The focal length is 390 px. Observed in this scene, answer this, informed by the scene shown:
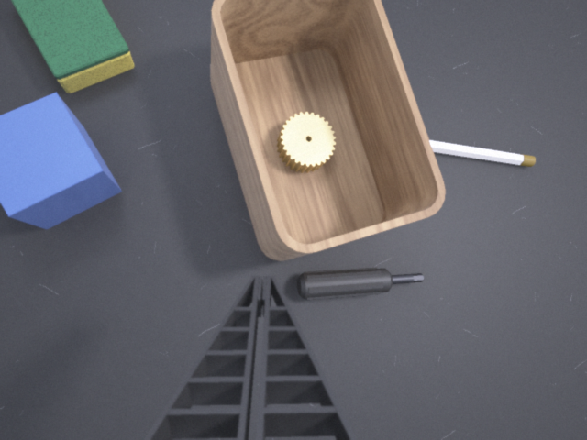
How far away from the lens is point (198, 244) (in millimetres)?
319

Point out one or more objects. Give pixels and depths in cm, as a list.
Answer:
- pencil [482,154]: 37.8 cm
- bin [337,84]: 36.4 cm
- sponge [76,40]: 29.5 cm
- screwdriver [349,282]: 31.8 cm
- gear [305,142]: 32.6 cm
- block [49,165]: 24.8 cm

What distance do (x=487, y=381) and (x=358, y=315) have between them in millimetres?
135

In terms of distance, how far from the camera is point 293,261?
0.333m

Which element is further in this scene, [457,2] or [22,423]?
[457,2]

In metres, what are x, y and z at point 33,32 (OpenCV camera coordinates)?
(-0.190, -0.137, 0.289)

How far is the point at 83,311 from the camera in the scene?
0.294 meters

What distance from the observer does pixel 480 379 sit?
1.155 feet

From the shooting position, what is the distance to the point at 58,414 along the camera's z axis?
11.02 inches

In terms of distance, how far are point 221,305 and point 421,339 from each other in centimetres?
17.6

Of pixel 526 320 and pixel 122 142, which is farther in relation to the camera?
pixel 526 320

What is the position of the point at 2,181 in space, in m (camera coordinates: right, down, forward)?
(-0.178, -0.024, 0.241)

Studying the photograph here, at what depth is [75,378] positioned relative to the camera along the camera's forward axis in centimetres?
28.6

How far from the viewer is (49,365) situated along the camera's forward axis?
0.283m

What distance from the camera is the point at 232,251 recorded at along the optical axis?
323mm

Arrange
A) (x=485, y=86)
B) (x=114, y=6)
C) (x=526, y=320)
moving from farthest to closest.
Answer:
(x=485, y=86), (x=526, y=320), (x=114, y=6)

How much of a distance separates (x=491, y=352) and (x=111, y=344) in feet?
1.059

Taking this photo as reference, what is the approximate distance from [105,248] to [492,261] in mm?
341
